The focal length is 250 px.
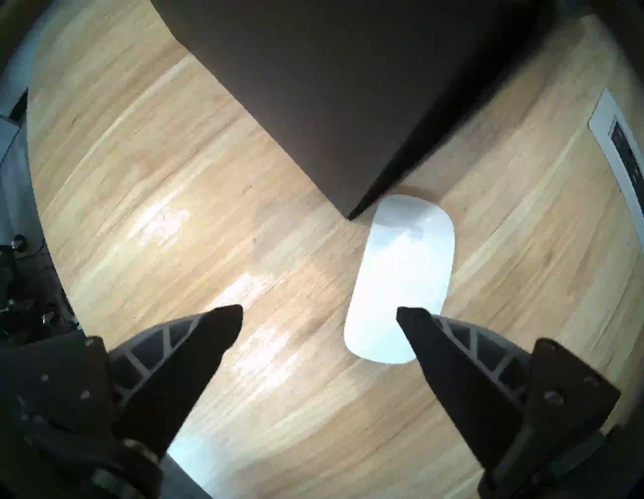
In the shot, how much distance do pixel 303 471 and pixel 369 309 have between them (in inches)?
5.51

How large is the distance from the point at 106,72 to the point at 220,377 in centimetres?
28.5

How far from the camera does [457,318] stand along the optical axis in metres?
0.17

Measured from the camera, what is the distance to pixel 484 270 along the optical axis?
16.6cm

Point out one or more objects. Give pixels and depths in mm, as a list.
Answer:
- mouse [401, 278]: 149 mm

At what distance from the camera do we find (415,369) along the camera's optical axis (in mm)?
163

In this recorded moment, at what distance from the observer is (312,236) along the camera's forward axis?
167 millimetres

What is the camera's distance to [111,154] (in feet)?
0.56

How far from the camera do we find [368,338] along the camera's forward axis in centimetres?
15.3

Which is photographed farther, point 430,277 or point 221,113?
point 221,113

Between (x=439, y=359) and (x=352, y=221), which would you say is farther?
(x=352, y=221)

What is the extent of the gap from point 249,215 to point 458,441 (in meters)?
0.24

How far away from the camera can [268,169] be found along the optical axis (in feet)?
0.55

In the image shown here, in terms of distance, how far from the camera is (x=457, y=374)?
0.07m

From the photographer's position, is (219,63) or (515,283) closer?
(219,63)

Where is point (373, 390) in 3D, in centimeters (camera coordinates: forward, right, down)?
(16.2, 3.9, 10.3)

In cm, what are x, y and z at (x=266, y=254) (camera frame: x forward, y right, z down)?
(16.6, -3.6, 0.8)

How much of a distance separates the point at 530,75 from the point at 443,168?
14.7cm
